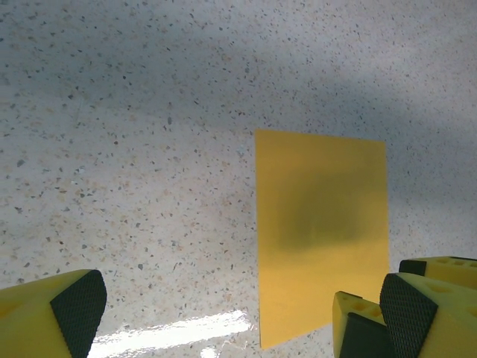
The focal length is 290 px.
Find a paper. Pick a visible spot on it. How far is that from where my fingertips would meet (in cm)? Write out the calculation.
Where the fingertips would meet: pixel (242, 285), depth ~ 9.3 cm
Paper: pixel (322, 193), depth ~ 29.2 cm
Forward = object depth - fingertip depth = 29.2 - 9.3 = 19.9 cm
Right of the fingertips ~ 8.3 cm
Down from the fingertips ~ -1.9 cm
Straight-line distance = sqrt(forward**2 + right**2 + down**2) = sqrt(19.9**2 + 8.3**2 + (-1.9)**2) = 21.6 cm
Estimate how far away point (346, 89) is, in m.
0.32
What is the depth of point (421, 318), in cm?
7.3
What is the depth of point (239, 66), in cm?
24.6
